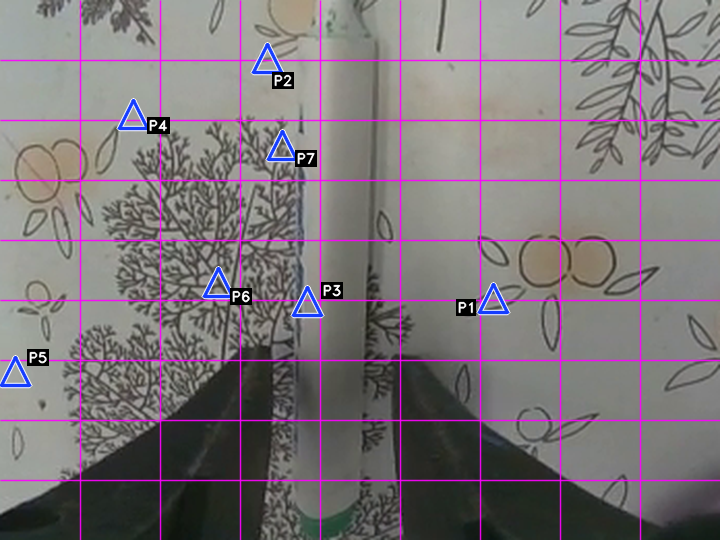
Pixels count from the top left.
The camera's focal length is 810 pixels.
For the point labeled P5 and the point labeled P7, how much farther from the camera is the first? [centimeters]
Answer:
2.3 cm
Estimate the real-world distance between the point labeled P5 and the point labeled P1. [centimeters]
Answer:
9.9 cm
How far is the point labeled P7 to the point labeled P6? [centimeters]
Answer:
2.9 cm
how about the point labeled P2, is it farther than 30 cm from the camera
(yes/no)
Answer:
no
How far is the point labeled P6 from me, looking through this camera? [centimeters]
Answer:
15.4 cm
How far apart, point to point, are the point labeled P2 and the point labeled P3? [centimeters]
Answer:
4.3 cm
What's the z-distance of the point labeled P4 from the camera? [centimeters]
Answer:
14.7 cm
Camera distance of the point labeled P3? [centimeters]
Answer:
14.7 cm
